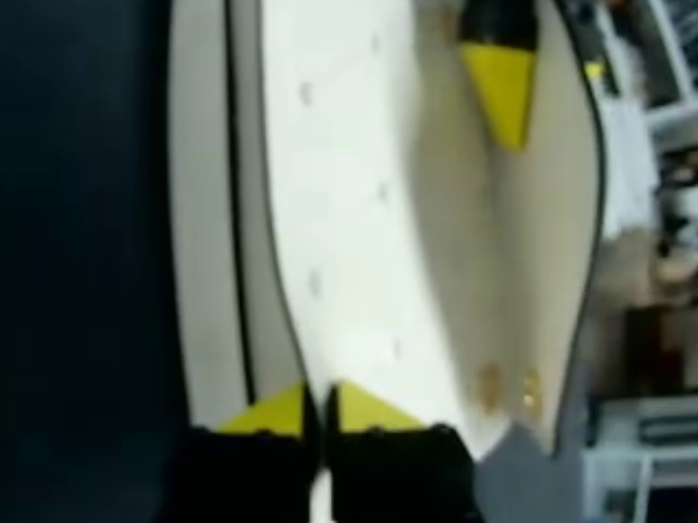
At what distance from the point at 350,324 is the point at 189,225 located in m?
0.055

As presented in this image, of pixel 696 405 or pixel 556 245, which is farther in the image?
pixel 696 405

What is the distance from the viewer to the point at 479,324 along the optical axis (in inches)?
6.59

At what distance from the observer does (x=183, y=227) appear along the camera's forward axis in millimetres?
131

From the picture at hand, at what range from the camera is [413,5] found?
158 millimetres

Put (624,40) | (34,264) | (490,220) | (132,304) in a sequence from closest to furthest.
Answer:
1. (34,264)
2. (132,304)
3. (490,220)
4. (624,40)

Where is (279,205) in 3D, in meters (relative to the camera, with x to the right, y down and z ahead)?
(-0.017, -0.013, 0.112)

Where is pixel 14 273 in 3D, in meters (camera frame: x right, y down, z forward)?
(-0.086, 0.006, 0.099)

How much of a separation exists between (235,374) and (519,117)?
125 mm

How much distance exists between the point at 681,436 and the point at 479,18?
346.6 cm

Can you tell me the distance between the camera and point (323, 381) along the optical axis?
118 millimetres

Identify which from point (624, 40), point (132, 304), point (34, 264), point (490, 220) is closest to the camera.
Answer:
point (34, 264)

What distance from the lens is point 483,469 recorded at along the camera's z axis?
0.894 feet

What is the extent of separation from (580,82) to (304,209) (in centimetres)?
8.5

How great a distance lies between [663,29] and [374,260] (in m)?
2.717

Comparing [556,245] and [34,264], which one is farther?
[556,245]

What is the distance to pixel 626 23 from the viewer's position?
2215mm

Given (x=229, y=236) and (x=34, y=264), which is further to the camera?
(x=229, y=236)

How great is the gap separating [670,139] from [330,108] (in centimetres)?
310.0

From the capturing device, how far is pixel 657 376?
3561 millimetres

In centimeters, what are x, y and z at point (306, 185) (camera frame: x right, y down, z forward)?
(-1.1, -1.9, 11.8)

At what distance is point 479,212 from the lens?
0.172 meters

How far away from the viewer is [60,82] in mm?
110
